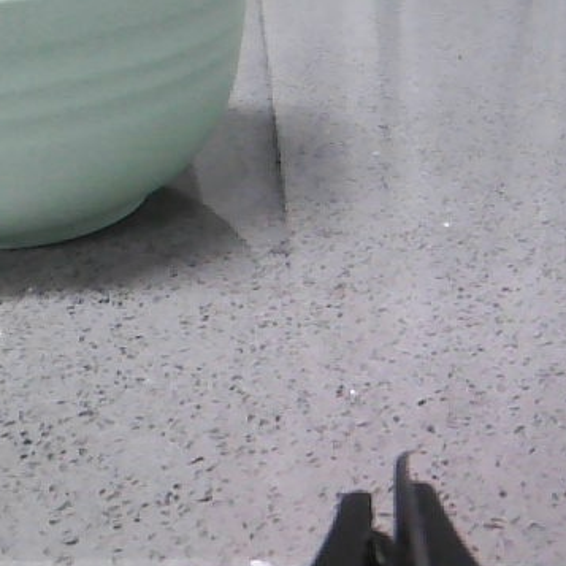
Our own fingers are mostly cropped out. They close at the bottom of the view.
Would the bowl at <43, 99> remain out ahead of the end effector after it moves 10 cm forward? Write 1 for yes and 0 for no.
1

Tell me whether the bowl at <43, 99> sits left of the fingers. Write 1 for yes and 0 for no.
1

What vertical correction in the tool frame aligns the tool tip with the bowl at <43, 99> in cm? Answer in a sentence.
Nudge it 5.5 cm up.

